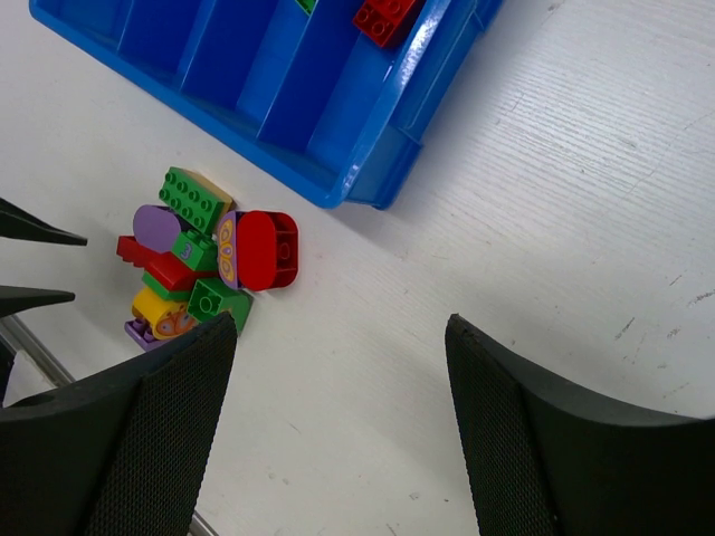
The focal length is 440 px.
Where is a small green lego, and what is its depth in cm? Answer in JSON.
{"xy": [212, 298], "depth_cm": 35.7}
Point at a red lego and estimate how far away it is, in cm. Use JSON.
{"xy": [266, 237], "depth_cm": 33.8}
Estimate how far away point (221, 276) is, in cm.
36.0
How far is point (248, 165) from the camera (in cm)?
37.9
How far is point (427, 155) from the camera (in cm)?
30.9
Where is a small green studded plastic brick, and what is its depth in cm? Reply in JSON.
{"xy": [184, 194], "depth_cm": 37.6}
